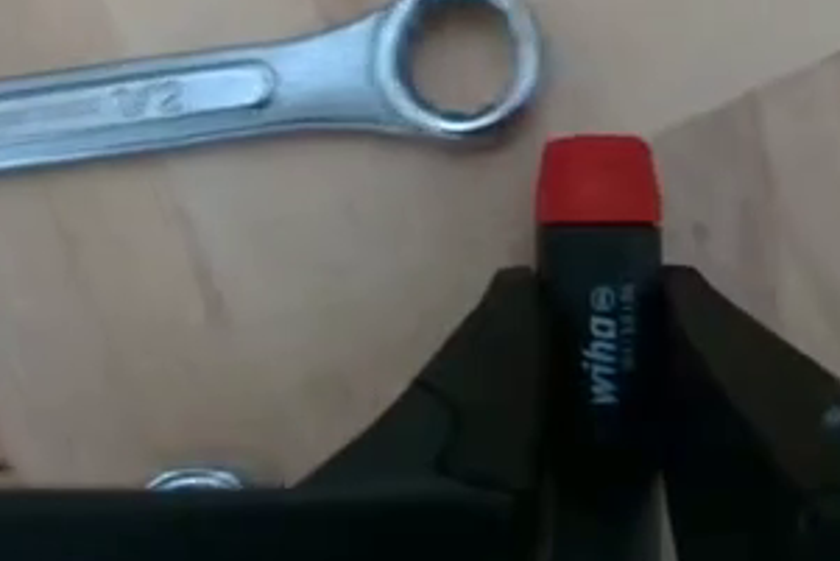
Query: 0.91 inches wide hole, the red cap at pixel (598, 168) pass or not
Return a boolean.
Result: True
